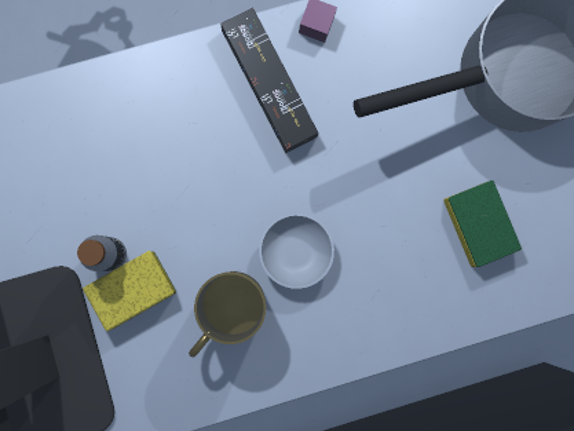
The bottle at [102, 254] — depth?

84.0 centimeters

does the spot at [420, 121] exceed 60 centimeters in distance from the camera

yes

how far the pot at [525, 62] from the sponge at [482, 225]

23.4 centimeters

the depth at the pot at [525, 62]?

98.2 centimeters

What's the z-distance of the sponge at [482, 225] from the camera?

93.7 centimeters

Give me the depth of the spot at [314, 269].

94.6 centimeters

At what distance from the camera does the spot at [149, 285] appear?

91.1 centimeters

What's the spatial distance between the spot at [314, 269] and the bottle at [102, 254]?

27.2 centimeters

